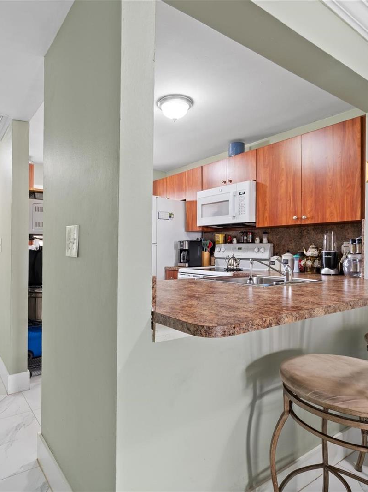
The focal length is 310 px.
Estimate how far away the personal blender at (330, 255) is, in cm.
264.3
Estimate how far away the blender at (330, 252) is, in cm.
264.3
